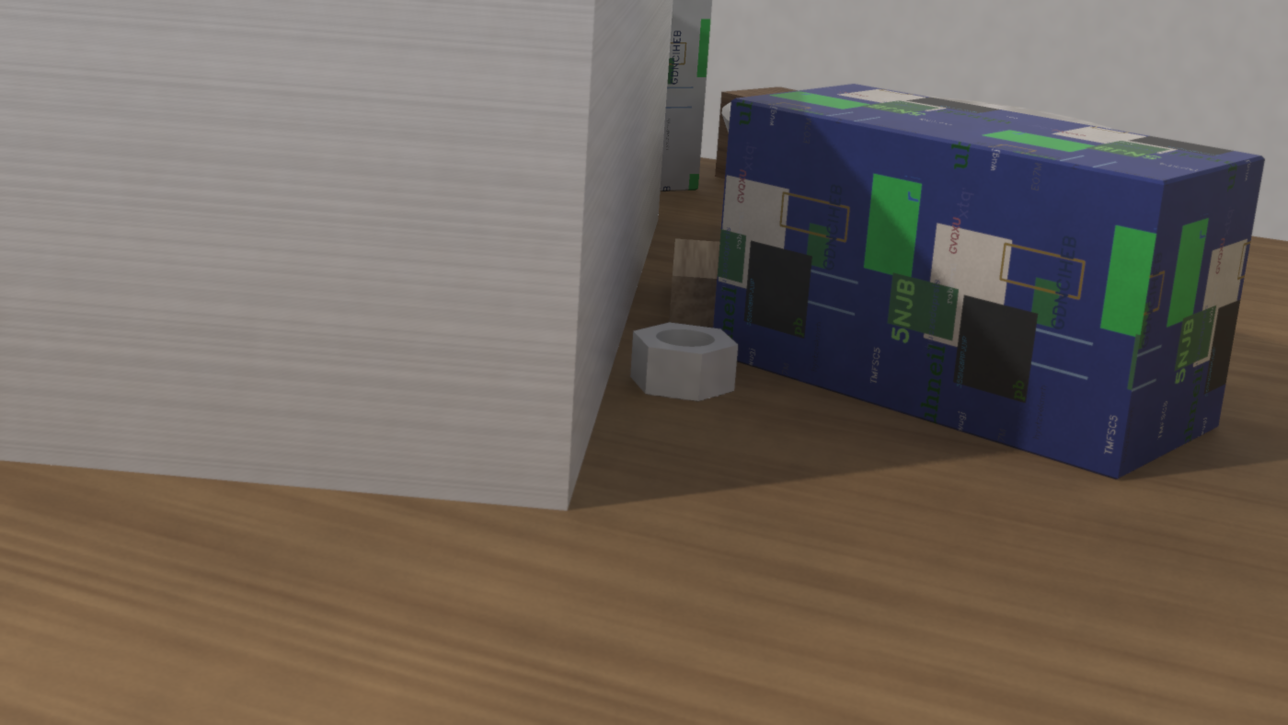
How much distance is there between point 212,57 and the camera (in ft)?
1.198

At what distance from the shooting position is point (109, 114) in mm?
370

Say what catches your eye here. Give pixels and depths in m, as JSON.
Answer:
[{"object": "block", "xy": [694, 282], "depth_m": 0.533}]

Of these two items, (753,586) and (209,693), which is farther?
(753,586)

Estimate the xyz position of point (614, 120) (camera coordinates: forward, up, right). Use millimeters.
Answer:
(428, 60, -7)

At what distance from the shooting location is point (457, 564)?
358 mm

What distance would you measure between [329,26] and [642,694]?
15.4cm

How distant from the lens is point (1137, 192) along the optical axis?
41.2 cm

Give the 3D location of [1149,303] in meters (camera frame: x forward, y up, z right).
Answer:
(0.418, 0.014, 0.122)

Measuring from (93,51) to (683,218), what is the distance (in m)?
0.340

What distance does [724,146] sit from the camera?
2.482 feet

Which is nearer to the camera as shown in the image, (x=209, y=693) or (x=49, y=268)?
(x=209, y=693)

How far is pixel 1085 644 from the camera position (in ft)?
1.120

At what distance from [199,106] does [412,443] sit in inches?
3.41

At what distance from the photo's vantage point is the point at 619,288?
496 millimetres

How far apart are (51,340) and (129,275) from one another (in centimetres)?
2.5

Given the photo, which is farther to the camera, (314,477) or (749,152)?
(749,152)

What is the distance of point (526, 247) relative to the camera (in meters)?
0.372
